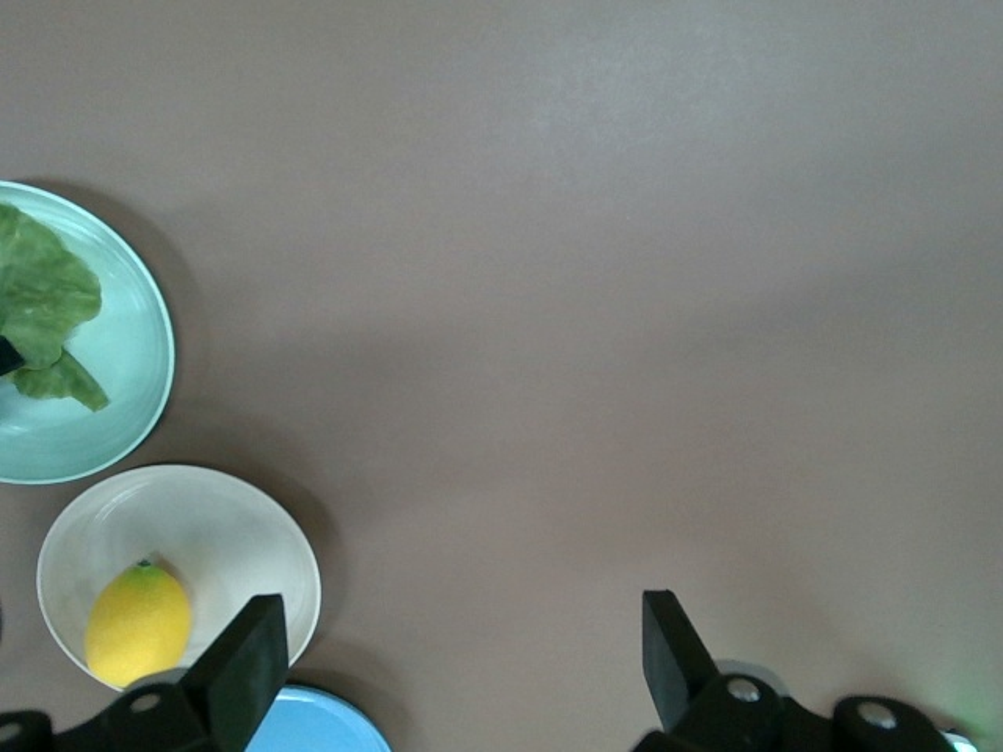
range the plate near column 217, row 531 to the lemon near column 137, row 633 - 8 cm
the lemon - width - 7 cm
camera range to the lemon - 40 cm
